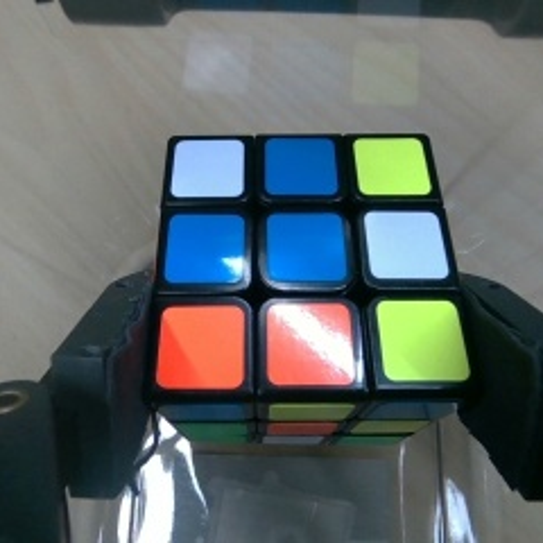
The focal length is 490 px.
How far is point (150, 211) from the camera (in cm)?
18.4
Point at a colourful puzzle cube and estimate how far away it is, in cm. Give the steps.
Location: (311, 265)
Edges: (154, 290), (458, 290)
Size in pixels = 458 - 154 = 304 px
Physical size ≈ 5.4 cm
Distance from the camera = focal length * physical size / size in pixels = 490 * 5.4 / 304 = 8.7 cm
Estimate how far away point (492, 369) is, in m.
0.078
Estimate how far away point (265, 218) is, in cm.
9.4
